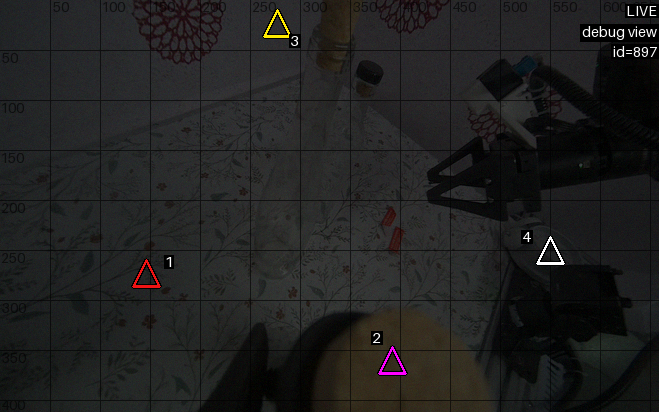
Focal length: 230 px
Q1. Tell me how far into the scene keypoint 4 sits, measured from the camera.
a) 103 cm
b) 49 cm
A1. b)

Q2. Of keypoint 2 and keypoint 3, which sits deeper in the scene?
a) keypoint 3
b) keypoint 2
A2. a)

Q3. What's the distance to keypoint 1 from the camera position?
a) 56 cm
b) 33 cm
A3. b)

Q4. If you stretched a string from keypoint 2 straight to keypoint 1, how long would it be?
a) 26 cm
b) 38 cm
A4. b)

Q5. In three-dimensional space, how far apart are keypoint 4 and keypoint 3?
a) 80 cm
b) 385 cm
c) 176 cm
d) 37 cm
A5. a)

